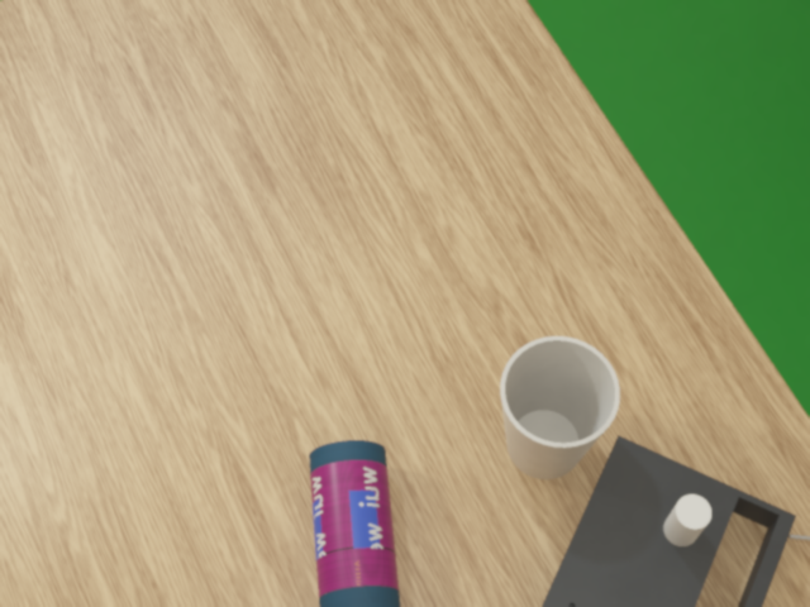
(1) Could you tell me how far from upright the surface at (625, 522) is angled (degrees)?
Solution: 90 degrees.
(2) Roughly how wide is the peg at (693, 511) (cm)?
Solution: 2.4 centimetres.
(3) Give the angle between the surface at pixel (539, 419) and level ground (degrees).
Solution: 0 degrees.
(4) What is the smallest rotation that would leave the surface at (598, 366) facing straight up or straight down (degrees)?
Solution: 82 degrees.
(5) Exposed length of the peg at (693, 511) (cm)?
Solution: 4.4 centimetres.
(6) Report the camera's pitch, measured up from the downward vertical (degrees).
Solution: 26 degrees.
